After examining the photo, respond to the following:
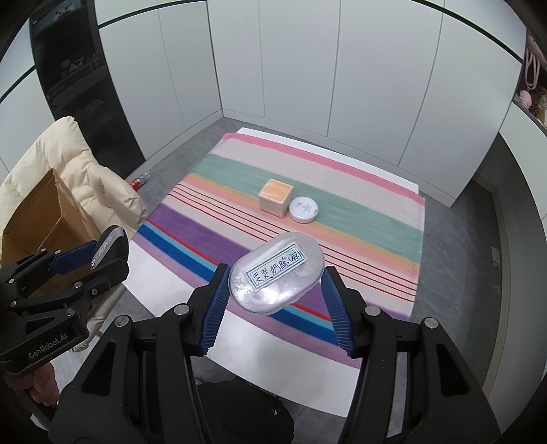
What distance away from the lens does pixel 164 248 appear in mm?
374

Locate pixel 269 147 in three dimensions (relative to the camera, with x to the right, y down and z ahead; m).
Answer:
(-0.011, -0.186, 0.551)

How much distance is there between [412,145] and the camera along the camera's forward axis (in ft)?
2.982

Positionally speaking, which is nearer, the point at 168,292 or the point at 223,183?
the point at 168,292

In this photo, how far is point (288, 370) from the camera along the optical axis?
24.9cm

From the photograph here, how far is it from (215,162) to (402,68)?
925 mm

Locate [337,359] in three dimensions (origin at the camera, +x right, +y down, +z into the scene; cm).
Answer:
(9.6, 21.8, 25.4)

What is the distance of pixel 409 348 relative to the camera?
0.186 feet

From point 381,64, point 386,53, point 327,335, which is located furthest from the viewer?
point 381,64

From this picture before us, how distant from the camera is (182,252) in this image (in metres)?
0.368

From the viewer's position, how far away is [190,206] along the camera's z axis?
0.434 metres

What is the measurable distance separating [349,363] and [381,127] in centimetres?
110.0

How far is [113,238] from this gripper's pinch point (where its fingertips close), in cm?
13.3

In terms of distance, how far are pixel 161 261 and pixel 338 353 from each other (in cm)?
35.0

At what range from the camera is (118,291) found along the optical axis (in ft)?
1.275

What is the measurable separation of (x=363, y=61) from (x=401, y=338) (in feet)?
3.647

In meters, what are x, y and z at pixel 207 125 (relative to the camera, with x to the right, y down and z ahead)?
(-0.527, -0.712, 1.491)

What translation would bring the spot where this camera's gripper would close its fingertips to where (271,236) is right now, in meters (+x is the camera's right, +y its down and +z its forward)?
(-0.006, 0.002, 0.258)

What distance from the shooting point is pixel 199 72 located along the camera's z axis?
1.156 meters

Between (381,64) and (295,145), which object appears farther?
(381,64)

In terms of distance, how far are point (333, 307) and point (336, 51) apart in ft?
3.712

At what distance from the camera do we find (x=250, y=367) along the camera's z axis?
0.829 feet

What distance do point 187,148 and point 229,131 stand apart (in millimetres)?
328

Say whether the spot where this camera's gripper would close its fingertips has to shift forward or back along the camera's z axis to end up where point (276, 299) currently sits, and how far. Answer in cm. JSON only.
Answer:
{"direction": "back", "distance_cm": 2.1}

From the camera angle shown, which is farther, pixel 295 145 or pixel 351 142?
pixel 351 142

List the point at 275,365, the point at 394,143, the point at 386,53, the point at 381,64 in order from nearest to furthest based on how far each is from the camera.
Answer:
1. the point at 275,365
2. the point at 386,53
3. the point at 381,64
4. the point at 394,143

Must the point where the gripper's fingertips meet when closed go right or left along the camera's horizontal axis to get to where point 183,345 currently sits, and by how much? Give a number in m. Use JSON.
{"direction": "left", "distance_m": 0.032}
